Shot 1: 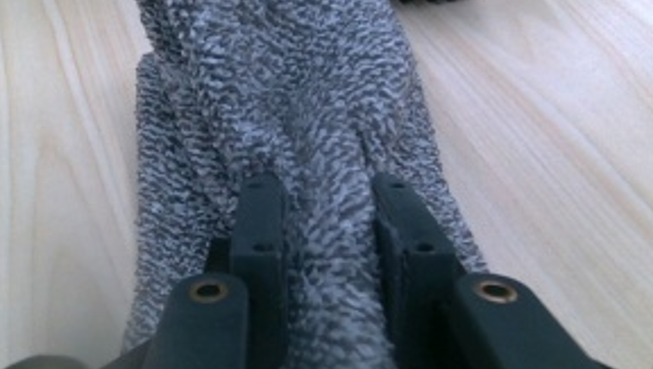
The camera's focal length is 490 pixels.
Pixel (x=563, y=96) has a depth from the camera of 6.9 inches.
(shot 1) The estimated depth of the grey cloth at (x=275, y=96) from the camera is 4.7 inches.
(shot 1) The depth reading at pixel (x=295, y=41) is 5.1 inches.
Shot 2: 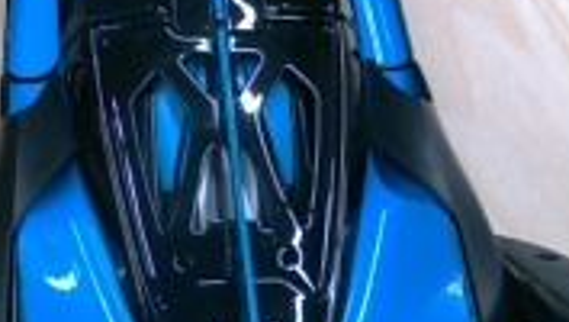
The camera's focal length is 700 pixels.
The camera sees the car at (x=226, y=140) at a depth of 3.2 inches.
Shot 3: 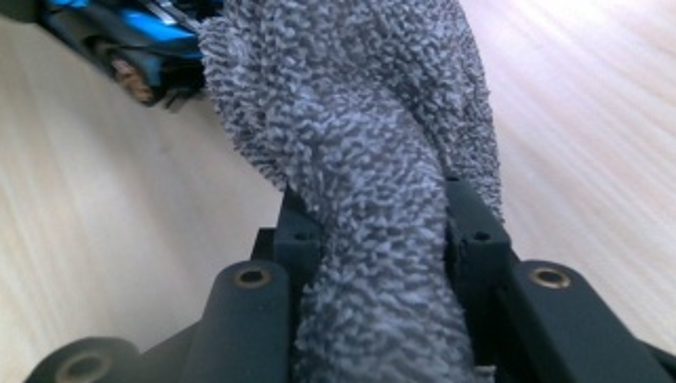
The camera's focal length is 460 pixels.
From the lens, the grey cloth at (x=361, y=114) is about 3.6 inches away.
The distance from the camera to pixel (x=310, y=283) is 3.2 inches.
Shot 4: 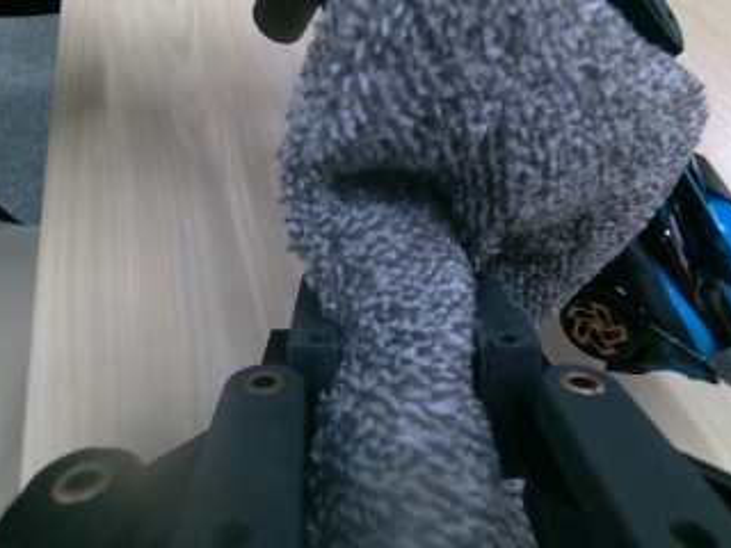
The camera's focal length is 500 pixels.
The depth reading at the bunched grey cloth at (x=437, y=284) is 3.3 inches.
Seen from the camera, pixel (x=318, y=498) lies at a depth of 2.8 inches.
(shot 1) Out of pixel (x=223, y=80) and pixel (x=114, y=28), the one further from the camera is pixel (x=114, y=28).
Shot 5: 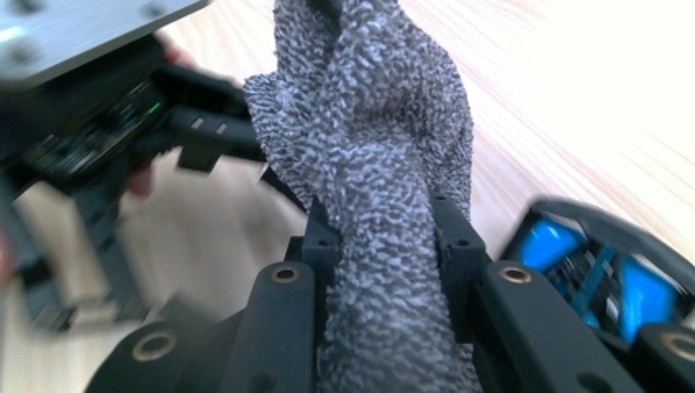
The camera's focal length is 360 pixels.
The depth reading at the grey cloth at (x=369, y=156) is 3.3 inches.
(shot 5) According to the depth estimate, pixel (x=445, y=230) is 3.2 inches from the camera.
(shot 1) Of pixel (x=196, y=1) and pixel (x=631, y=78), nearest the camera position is pixel (x=196, y=1).
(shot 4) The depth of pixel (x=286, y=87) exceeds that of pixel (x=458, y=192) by 7.1 inches.
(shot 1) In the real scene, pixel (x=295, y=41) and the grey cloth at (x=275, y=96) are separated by 0.8 inches, point to point.
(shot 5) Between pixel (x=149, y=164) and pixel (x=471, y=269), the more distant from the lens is pixel (x=149, y=164).
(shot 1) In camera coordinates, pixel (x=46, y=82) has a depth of 6.4 inches.
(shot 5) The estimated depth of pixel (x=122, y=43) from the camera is 4.5 inches.
